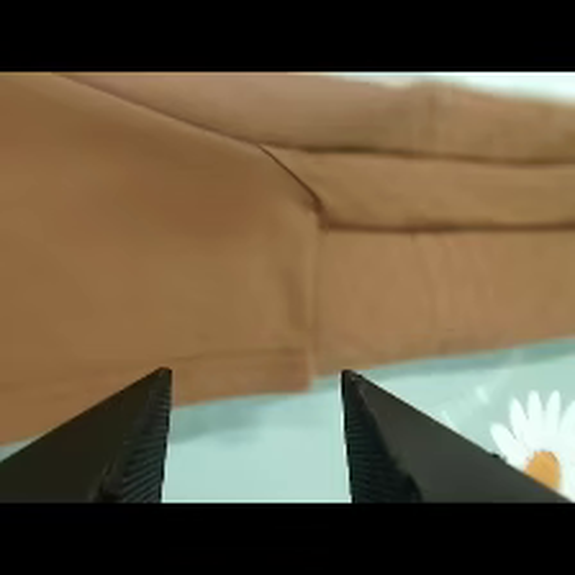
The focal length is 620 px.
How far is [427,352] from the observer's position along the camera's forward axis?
1.182 ft

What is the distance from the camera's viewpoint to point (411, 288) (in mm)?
356

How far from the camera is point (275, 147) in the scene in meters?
0.317

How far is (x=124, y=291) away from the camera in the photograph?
27.7 centimetres

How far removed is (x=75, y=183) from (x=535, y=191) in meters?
0.290

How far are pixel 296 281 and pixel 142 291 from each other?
82 millimetres

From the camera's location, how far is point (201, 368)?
0.294 metres

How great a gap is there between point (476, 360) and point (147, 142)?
23.4cm

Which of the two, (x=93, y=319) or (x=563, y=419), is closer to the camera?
(x=93, y=319)

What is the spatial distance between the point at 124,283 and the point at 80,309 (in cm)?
2.2

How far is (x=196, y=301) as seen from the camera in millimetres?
293

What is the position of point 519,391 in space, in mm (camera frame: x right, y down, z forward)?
(161, 60, 395)

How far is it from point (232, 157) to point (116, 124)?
2.26 inches

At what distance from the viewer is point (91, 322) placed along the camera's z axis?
27.0cm

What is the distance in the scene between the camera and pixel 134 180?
0.917 feet

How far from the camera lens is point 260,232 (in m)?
0.310

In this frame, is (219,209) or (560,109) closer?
(219,209)

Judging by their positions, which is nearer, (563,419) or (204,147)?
(204,147)

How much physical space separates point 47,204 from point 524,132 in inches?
11.94

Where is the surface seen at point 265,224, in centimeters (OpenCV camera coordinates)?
(-0.1, -3.7, 31.1)

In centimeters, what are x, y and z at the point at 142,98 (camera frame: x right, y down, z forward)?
(-5.8, -9.1, 28.3)
